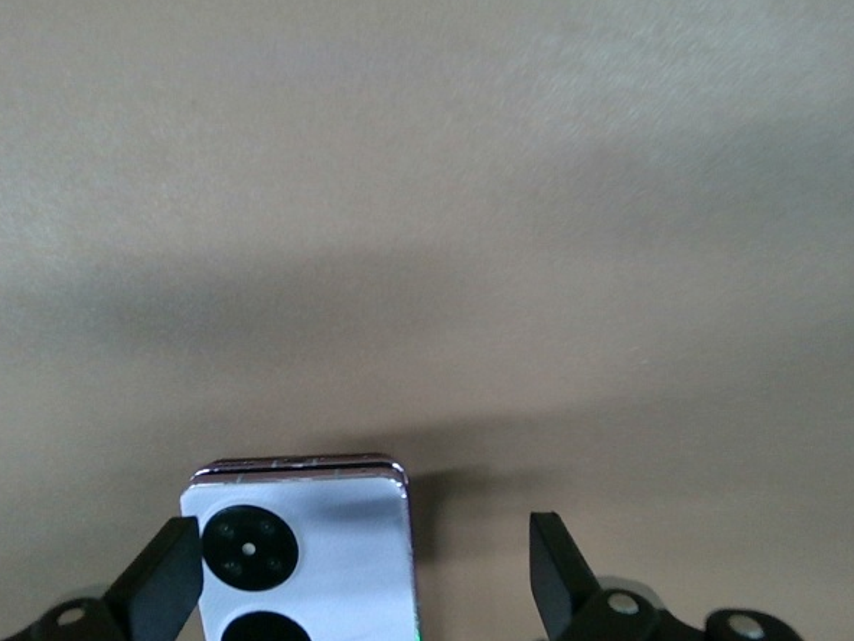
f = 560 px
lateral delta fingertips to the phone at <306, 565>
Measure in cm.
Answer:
Left: 2.0 cm.
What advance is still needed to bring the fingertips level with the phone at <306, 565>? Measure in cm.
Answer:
About 1.0 cm.
